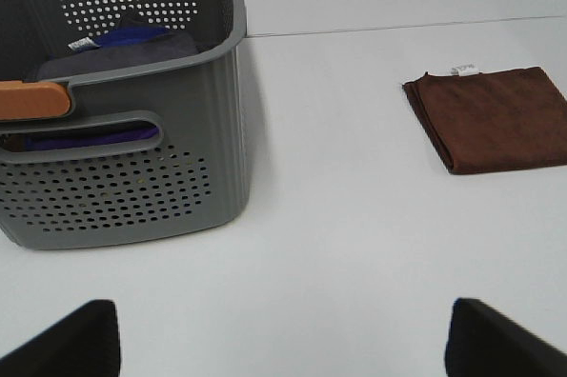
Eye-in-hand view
the orange handle at (x=24, y=98) height off gripper centerline, wrist view - up 3.2 cm
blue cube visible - no
